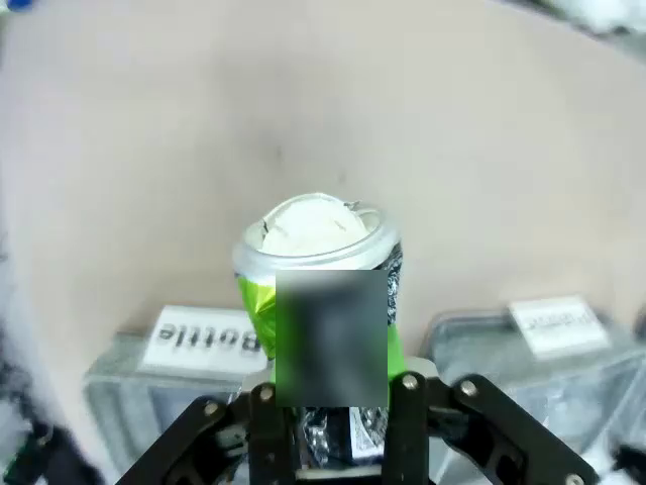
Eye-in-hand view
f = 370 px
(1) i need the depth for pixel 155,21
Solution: about 9.9 inches
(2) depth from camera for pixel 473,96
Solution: about 11.5 inches
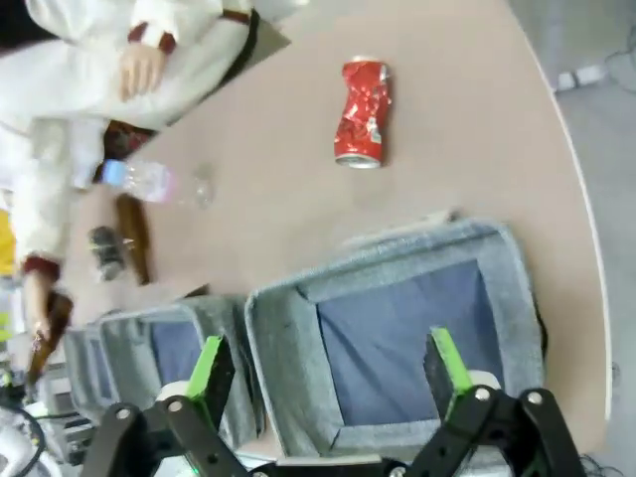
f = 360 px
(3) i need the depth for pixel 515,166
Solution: about 12.8 inches
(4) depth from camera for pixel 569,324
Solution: about 11.4 inches
